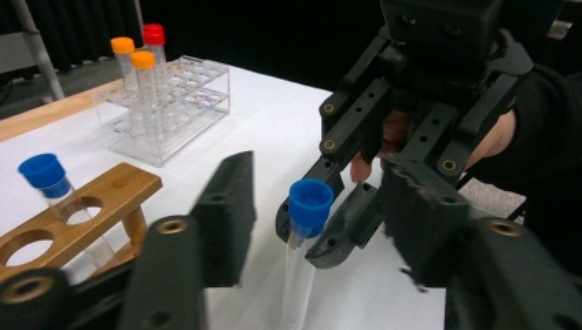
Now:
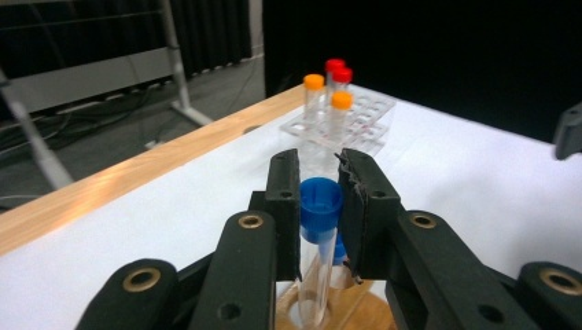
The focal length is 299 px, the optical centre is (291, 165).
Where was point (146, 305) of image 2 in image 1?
on the gripper
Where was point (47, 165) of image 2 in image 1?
out of view
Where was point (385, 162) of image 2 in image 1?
[229, 129]
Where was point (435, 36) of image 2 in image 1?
[303, 18]
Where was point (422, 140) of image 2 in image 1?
[267, 107]
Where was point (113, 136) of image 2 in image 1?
out of view
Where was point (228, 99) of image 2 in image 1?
hidden
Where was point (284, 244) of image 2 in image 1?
on the gripper
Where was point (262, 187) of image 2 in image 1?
[85, 160]
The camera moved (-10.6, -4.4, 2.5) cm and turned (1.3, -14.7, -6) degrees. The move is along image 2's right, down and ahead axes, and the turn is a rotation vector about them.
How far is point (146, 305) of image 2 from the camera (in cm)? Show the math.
Match in image 1: it moves with the camera, so can't triangulate
Depth ≈ 5.0 cm
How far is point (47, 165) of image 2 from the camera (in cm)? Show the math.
Match in image 1: out of view, so can't triangulate
Depth ≈ 135.4 cm
